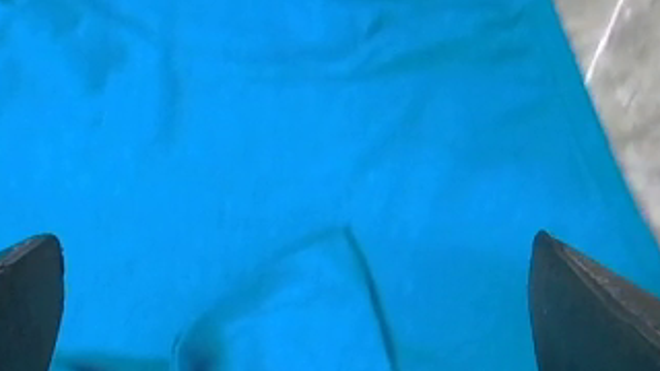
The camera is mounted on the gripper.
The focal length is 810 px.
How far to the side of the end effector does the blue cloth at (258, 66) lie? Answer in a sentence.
The side-to-side move that centers the gripper on the blue cloth at (258, 66) is 1.9 cm left.
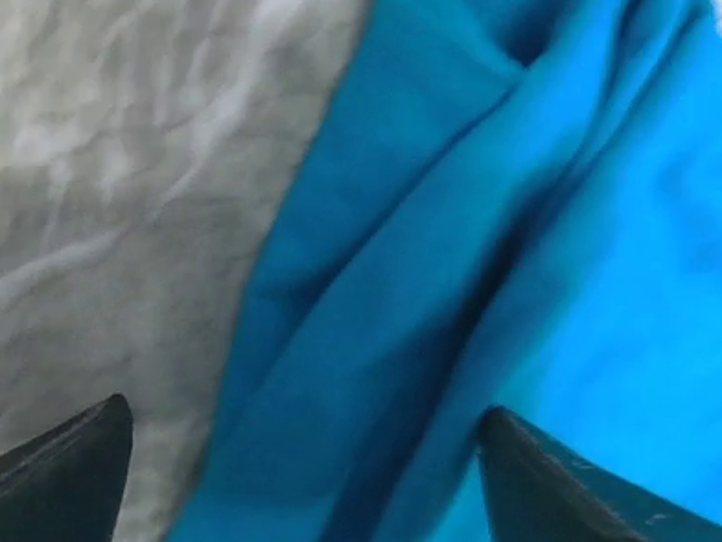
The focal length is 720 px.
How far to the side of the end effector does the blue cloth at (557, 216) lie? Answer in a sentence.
The side-to-side move that centers the gripper on the blue cloth at (557, 216) is 5.0 cm right.
